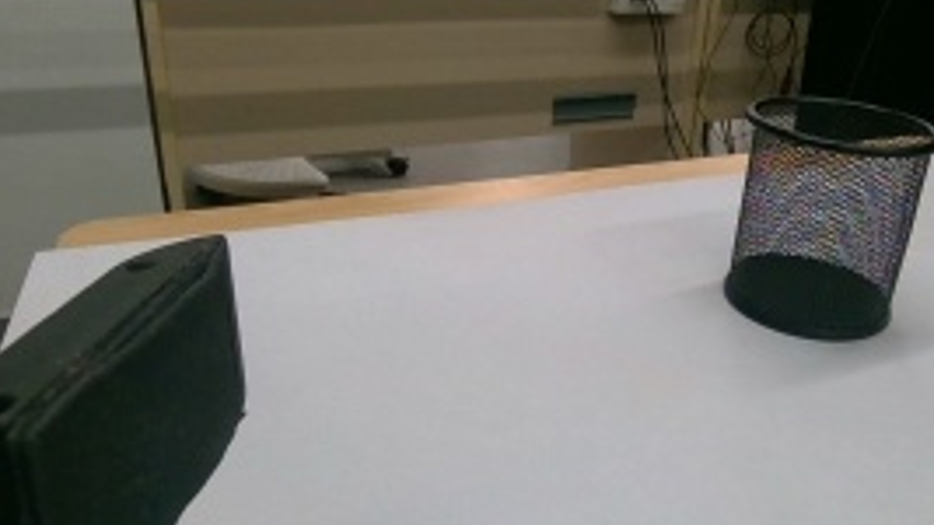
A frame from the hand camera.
The physical width of the cup at (841,152) comes out to seven centimetres.
In this image, the depth of the cup at (841,152) is roughly thirty-two centimetres.
